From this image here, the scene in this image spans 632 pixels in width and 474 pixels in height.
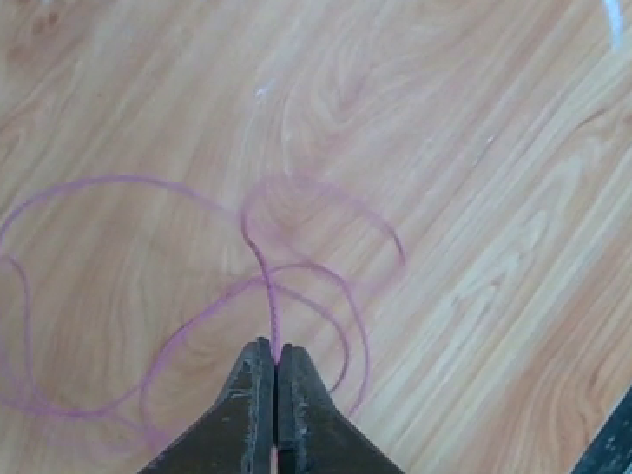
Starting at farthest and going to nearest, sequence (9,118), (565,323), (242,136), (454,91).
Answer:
1. (565,323)
2. (454,91)
3. (242,136)
4. (9,118)

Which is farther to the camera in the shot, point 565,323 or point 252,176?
point 565,323

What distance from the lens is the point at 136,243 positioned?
260 millimetres

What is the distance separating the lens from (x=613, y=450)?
0.325 meters

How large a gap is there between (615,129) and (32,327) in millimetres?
237

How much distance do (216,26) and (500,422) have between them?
190mm

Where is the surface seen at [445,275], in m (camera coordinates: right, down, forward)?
(0.050, 0.015, 0.294)

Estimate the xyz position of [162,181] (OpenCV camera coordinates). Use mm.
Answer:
(-54, -19, 261)

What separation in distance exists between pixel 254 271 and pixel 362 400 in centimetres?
6.6

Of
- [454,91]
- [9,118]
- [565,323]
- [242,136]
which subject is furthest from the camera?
[565,323]

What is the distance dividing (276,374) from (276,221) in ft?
0.501

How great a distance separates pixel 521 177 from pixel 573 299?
56mm

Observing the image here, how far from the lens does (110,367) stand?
26.0 cm

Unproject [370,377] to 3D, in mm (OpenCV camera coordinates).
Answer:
(21, 54, 288)

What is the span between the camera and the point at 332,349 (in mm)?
283

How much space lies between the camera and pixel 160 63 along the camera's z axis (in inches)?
10.15

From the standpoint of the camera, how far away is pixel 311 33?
0.272m

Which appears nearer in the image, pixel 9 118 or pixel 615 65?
pixel 9 118

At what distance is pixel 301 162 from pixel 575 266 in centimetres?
12.3

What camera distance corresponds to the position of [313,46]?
0.273 meters

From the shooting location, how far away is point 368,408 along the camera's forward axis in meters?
0.289

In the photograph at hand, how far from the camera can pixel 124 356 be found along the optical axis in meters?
0.261

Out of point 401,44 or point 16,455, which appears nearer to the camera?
point 16,455
